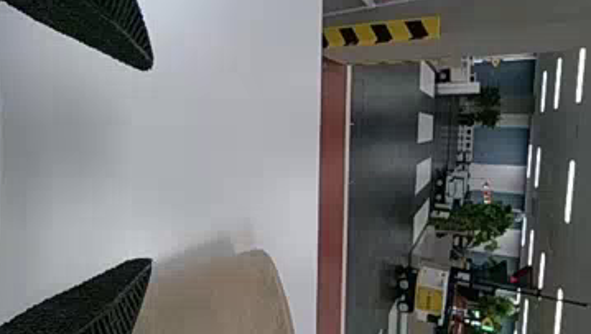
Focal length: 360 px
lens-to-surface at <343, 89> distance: 3.0 metres.
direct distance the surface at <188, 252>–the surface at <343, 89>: 2.8 metres.
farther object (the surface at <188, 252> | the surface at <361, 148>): The surface at <361, 148>.
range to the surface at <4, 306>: 0.2 metres.
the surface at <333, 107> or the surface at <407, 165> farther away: The surface at <407, 165>.
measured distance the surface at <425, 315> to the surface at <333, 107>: 3.9 metres.
